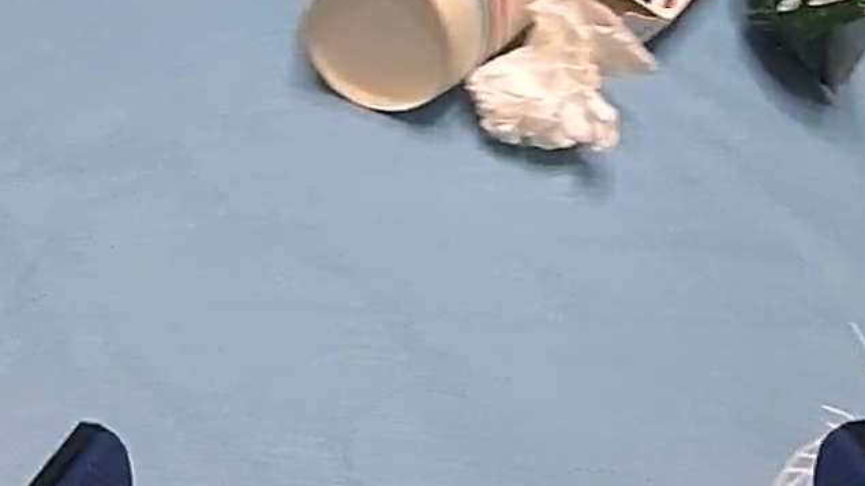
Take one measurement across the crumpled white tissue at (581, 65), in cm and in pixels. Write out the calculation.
Actual size ≈ 5.7 cm
Edges: (512, 145), (623, 18)
Size in pixels = √((623 - 512)² + (145 - 18)²) = 169 px
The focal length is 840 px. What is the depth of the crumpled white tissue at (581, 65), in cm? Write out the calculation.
Depth = focal length · actual size / size in pixels = 840 · 5.7 / 169 = 28.3 cm
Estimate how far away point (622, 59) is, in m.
0.275
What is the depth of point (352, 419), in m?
0.207
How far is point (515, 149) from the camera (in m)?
0.280
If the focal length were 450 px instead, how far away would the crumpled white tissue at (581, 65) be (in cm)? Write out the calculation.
Depth = focal length · actual size / size in pixels = 450 · 5.7 / 169 = 15.2 cm
